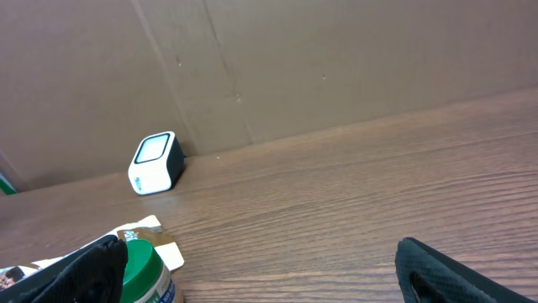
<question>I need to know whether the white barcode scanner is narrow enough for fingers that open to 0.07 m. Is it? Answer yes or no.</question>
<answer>No.</answer>
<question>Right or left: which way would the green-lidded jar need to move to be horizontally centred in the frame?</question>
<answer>right</answer>
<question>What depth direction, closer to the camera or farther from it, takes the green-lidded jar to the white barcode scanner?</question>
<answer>farther</answer>
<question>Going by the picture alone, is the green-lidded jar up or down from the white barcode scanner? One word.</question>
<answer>down</answer>
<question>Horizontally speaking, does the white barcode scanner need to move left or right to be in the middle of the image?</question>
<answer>right</answer>
